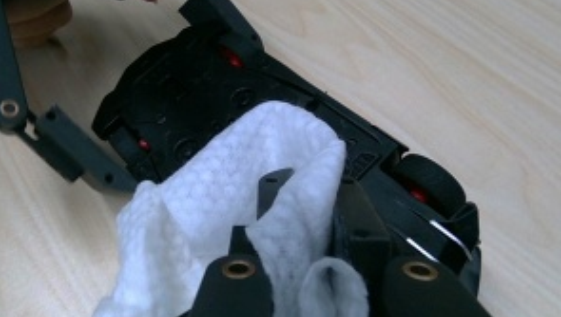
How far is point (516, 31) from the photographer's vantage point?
0.218 m

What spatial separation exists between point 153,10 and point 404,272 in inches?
8.61

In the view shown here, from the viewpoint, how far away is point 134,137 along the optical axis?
15.7 centimetres

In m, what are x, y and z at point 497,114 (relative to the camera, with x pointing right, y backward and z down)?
(0.095, -0.186, -0.019)

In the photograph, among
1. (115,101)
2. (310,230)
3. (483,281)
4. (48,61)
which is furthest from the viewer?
(48,61)

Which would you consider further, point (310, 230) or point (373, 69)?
point (373, 69)

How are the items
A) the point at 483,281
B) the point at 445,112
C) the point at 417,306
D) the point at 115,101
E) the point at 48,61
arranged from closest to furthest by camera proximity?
1. the point at 417,306
2. the point at 483,281
3. the point at 115,101
4. the point at 445,112
5. the point at 48,61

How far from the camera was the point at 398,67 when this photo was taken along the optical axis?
0.205 metres

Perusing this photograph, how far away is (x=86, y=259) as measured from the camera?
0.492 feet

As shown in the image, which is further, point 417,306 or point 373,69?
point 373,69

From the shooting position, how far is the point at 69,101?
197mm

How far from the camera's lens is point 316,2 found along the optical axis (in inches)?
9.30

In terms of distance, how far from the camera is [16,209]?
6.41 inches

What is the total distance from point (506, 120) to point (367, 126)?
0.089 meters

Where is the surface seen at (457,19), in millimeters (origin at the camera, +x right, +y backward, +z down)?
(93, -225, -73)

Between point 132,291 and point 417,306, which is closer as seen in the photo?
point 417,306

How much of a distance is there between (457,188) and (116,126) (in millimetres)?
123

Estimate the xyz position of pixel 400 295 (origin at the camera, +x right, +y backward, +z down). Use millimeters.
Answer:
(19, -64, 21)

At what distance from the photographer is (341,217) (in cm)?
8.4

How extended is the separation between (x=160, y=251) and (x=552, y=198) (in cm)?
14.8

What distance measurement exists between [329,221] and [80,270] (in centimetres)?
10.7

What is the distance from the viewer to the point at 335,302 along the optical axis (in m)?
0.072
